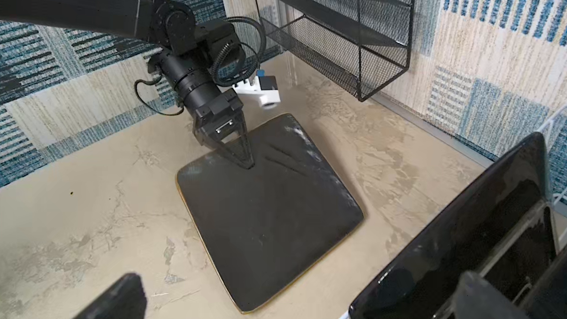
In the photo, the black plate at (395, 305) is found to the right of the gripper.
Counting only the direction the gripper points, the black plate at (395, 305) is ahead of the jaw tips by 6 centimeters.
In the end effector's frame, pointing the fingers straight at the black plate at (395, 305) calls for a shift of 6 centimeters right and 9 centimeters down.
